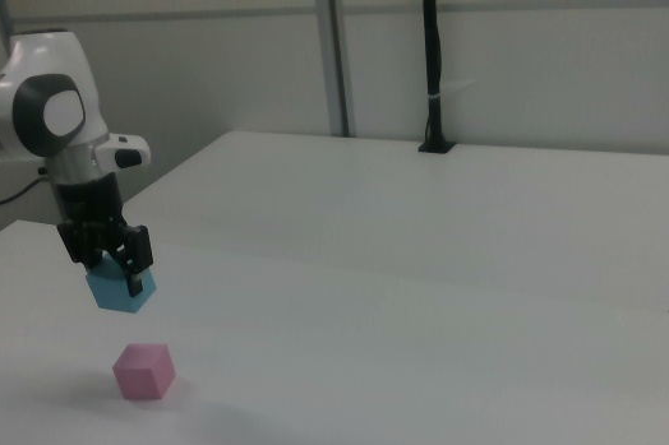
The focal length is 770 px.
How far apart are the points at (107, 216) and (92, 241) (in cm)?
6.3
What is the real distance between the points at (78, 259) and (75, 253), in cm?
1.0
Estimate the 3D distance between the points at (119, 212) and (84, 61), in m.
0.193
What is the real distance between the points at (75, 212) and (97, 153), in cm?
8.6
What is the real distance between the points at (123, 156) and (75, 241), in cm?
16.9
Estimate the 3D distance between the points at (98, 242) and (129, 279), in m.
0.064
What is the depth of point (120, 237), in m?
1.033
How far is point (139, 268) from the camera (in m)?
1.038
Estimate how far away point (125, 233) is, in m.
1.027
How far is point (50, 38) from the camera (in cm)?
89.5
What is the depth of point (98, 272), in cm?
110.0
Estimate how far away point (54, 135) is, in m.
0.868
